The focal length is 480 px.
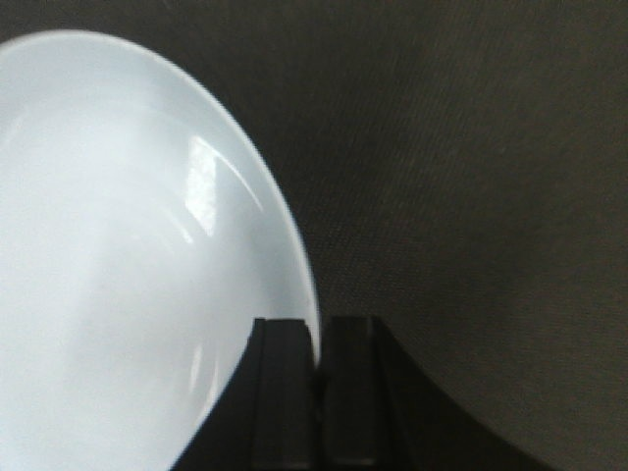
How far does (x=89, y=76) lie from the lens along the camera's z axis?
15.2cm

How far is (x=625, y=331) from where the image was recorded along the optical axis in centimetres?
21.1

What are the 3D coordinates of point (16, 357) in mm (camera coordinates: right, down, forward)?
(-99, 46, 163)

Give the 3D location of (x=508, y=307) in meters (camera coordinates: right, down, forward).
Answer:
(0.084, 0.038, 0.211)

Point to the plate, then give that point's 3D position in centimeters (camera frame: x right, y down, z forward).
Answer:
(119, 255), at (-6.4, 1.2, 15.9)

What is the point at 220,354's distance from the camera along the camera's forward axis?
15.1 cm

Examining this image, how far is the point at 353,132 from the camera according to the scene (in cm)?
21.7

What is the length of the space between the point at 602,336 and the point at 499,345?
0.149ft

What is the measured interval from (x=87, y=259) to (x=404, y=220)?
127 millimetres

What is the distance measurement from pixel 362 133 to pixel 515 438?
0.14 metres

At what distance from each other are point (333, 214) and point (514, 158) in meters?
0.09

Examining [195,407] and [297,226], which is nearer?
[195,407]

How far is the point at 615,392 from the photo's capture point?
20.8cm

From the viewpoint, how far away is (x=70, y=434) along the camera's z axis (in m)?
0.16

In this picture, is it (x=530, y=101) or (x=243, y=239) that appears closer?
(x=243, y=239)

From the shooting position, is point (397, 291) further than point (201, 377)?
Yes

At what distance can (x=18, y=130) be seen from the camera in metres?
0.16

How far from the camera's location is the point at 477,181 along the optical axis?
8.58 inches
